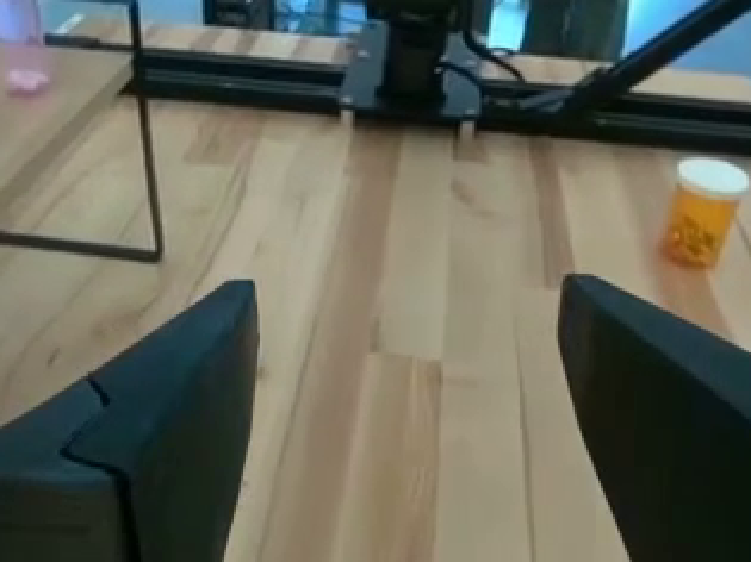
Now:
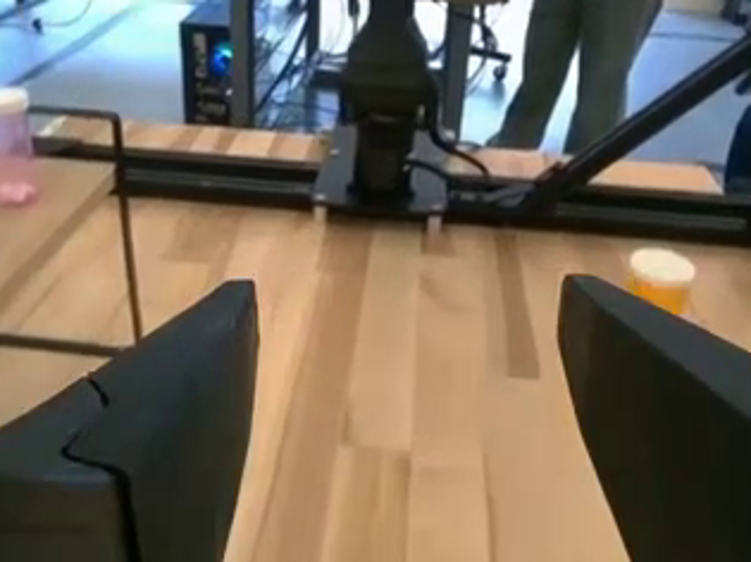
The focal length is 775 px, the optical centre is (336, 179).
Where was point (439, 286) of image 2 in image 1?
[473, 193]
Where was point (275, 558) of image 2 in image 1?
[302, 465]
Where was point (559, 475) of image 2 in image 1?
hidden
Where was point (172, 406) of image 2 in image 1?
on the gripper
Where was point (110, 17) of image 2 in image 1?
out of view
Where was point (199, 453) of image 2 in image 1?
on the gripper
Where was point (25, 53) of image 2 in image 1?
out of view
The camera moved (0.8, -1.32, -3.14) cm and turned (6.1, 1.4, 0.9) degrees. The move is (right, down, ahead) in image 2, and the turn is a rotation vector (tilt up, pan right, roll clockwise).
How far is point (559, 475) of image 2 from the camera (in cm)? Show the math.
Same point in image 1: hidden, so can't triangulate
Estimated depth ≈ 45.8 cm
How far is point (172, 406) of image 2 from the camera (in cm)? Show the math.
Same point in image 1: it moves with the camera, so can't triangulate
Estimated depth ≈ 6.9 cm
